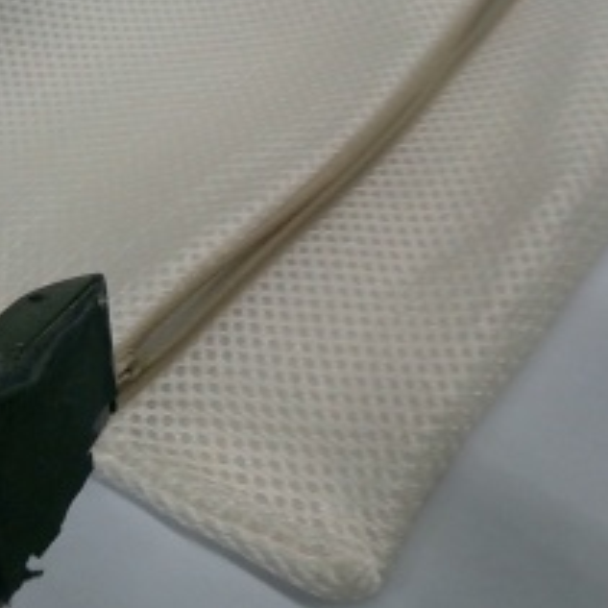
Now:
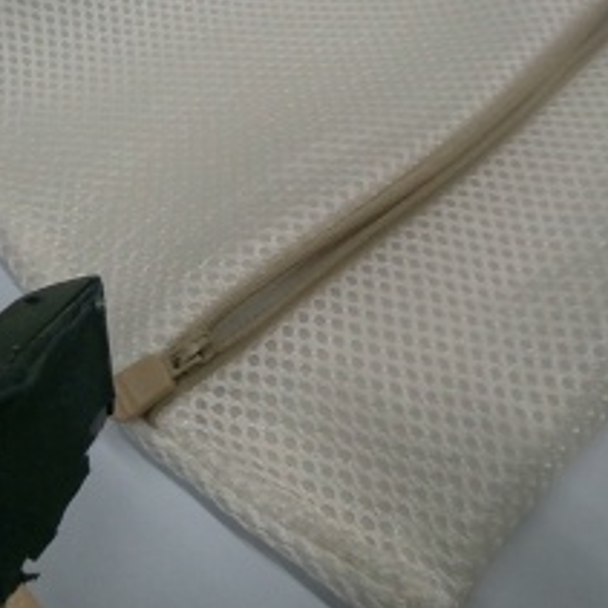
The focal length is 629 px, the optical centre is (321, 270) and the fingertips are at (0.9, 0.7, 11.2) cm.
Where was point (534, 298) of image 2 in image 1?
[432, 279]
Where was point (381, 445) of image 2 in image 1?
[304, 431]
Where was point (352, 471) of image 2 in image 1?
[280, 459]
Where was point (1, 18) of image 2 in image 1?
out of view
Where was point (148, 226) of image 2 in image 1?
[73, 261]
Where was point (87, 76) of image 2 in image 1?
[6, 130]
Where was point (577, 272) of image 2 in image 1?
[469, 251]
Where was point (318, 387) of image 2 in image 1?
[242, 387]
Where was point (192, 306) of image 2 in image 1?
[118, 329]
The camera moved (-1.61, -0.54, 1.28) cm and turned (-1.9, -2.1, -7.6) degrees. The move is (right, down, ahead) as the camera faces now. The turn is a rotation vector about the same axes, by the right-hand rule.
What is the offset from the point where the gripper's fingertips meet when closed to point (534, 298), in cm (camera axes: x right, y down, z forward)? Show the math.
Match in image 1: (432, 279)
Lens distortion: small
Corrected for the turn = (432, 279) rotated by (1.9, 2.1, 7.6) degrees = (455, 274)
Parallax in x = 455 - 534 = -79 px
Pixels from centre = 455 - 321 = 134 px
Depth = (focal length * move right - pixels from centre * move ahead) / parallax = (629 * (-1.61) - 134 * 1.28) / (-79) = (-1012.69 - 171.52) / (-79) = -1184.21 / (-79) = 15.0 cm
Right of the camera = (x - centre x) * depth / focal length = (534 - 321) * 15.0 / 629 = 5.1 cm
Down from the camera = (y - centre y) * depth / focal length = (298 - 270) * 15.0 / 629 = 0.7 cm
From the fingertips = (right, down, depth) - fingertips = (5.1, 0.7, 15.0) - (0.9, 0.7, 11.2) = (4.2, 0.0, 3.8) cm
Between the fingers? no
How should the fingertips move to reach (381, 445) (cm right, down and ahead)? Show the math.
Match in image 1: (304, 431)
Lens distortion: small
Corrected for the turn = (304, 431) rotated by (1.9, 2.1, 7.6) degrees = (307, 407)
Parallax in x = 307 - 381 = -74 px
Pixels from centre = 307 - 321 = -14 px
Depth = (focal length * move right - pixels from centre * move ahead) / parallax = (629 * (-1.61) - (-14) * 1.28) / (-74) = (-1012.69 - (-17.92)) / (-74) = -994.77 / (-74) = 13.4 cm
Right of the camera = (x - centre x) * depth / focal length = (381 - 321) * 13.4 / 629 = 1.3 cm
Down from the camera = (y - centre y) * depth / focal length = (445 - 270) * 13.4 / 629 = 3.7 cm
From the fingertips = (right, down, depth) - fingertips = (1.3, 3.7, 13.4) - (0.9, 0.7, 11.2) = (0.4, 3.0, 2.2) cm
Between the fingers? no
